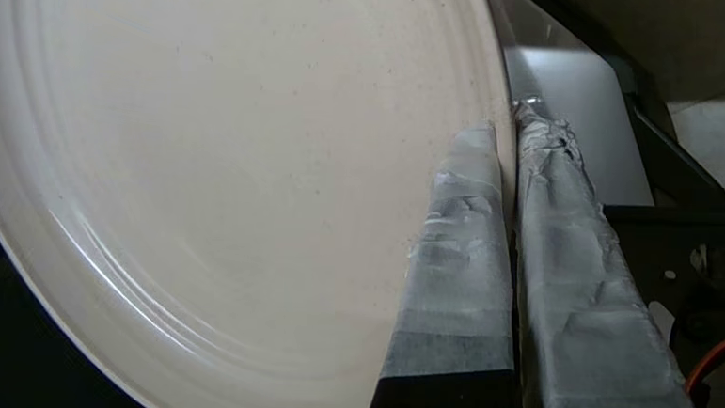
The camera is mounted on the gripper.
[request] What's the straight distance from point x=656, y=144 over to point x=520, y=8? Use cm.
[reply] Just about 15.6 centimeters.
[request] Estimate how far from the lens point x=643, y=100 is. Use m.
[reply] Close to 0.466 meters.
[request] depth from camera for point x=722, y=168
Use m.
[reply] The depth is 0.623 meters.
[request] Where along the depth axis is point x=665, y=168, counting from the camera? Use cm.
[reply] Roughly 45.9 centimeters from the viewpoint.
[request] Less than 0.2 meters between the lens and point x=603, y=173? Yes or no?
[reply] No
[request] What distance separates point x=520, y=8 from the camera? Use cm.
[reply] Roughly 46.0 centimeters.
